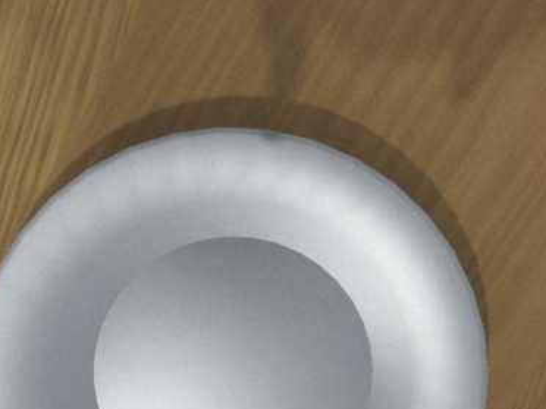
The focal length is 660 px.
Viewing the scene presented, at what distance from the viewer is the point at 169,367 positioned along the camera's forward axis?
0.964 feet

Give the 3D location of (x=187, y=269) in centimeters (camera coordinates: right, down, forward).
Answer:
(-3.8, 2.9, 29.0)

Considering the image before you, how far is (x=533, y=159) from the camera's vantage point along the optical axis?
29.6 centimetres

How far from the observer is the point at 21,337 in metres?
0.279

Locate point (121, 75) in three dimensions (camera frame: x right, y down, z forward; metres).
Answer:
(-0.066, -0.056, 0.287)

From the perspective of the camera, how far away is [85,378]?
0.957ft

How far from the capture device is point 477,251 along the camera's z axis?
29.8 cm

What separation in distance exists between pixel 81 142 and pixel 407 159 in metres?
0.144

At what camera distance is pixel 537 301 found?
0.301 metres

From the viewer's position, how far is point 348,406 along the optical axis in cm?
29.8

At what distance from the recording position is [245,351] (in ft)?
0.966
